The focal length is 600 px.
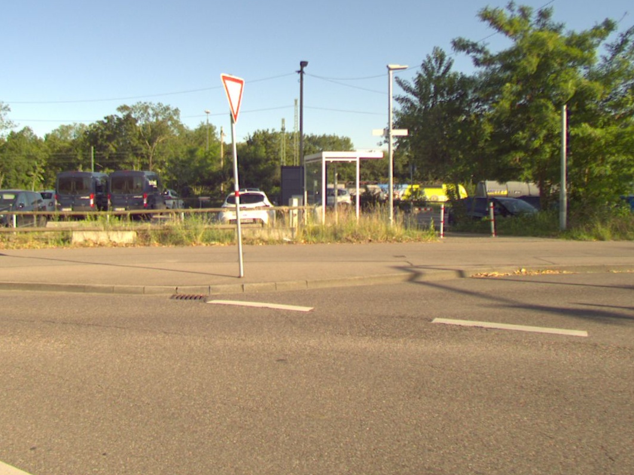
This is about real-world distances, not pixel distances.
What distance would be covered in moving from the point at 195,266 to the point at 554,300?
605cm

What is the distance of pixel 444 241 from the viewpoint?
1659 centimetres

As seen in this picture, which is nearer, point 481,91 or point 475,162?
point 481,91

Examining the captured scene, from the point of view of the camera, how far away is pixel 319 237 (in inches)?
603

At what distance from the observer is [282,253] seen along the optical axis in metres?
13.4

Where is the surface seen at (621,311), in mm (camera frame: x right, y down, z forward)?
(3555, 832, 7787)

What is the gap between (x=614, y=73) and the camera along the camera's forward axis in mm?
17670

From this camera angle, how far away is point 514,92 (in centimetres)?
1795

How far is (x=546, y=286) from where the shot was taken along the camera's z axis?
9842 mm

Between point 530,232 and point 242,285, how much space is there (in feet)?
34.6

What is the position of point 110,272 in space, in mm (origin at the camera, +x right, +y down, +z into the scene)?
(-3815, 642, 10675)

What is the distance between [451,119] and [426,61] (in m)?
2.22

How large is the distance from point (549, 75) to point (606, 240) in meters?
5.80

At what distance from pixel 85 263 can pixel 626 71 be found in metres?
15.5

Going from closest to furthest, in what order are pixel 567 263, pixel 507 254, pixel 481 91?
1. pixel 567 263
2. pixel 507 254
3. pixel 481 91

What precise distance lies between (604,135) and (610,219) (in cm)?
276

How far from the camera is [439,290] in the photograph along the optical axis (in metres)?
9.36

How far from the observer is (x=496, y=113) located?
703 inches

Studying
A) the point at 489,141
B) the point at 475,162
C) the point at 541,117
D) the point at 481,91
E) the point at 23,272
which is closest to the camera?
the point at 23,272

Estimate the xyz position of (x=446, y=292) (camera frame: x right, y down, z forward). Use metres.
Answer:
(1.85, 0.77, 9.20)

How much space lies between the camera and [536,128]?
741 inches

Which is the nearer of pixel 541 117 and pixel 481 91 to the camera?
pixel 541 117

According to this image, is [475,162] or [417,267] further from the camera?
[475,162]
